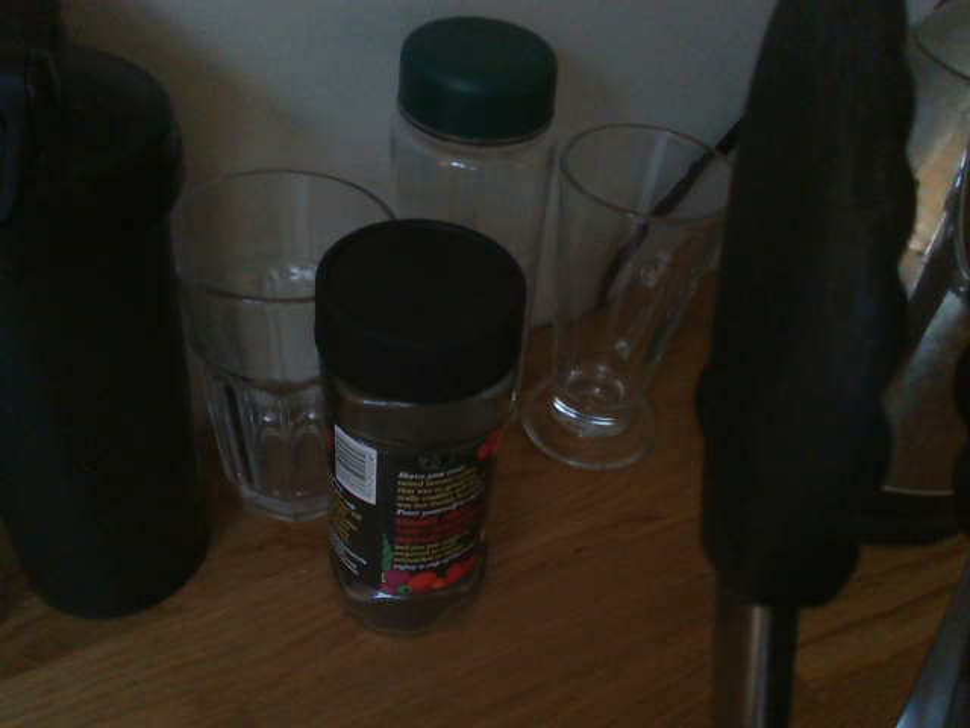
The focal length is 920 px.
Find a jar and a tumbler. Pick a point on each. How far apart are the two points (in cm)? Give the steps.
Jar: at (403, 493), depth ≈ 31.6 cm
Tumbler: at (273, 349), depth ≈ 34.4 cm
Difference in the image plane ≈ 7.2 cm
Depth difference = 34.4 - 31.6 = 2.8 cm
Straight-line distance = √(difference in the image plane² + depth difference²) = √(7.2² + 2.8²) = 7.7 cm
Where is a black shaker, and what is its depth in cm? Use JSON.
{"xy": [91, 334], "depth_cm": 27.6}
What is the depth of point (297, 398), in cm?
36.9
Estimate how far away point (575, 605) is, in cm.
41.6
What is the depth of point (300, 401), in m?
0.37
